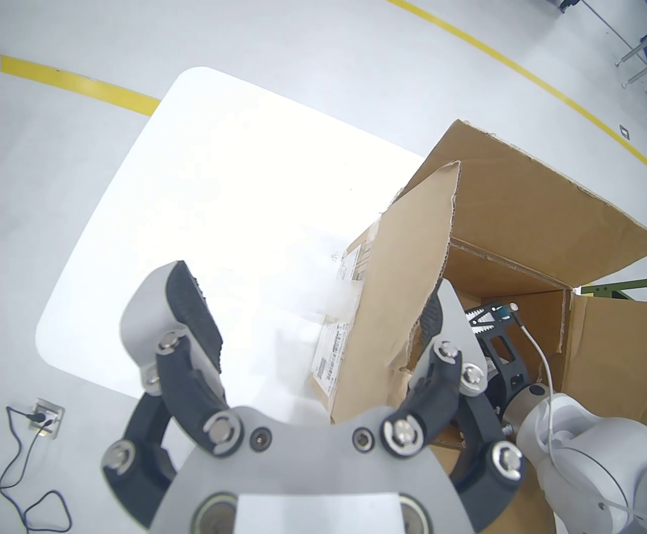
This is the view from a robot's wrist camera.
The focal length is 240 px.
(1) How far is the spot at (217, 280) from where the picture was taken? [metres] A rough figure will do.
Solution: 0.40 metres.
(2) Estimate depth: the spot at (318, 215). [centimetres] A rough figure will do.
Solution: 45 centimetres.
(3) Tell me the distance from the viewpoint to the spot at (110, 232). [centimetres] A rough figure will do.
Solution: 38 centimetres.
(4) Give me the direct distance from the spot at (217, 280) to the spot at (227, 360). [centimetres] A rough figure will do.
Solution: 13 centimetres.
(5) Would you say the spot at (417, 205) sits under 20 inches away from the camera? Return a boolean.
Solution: True
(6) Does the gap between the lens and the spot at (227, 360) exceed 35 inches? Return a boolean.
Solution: False
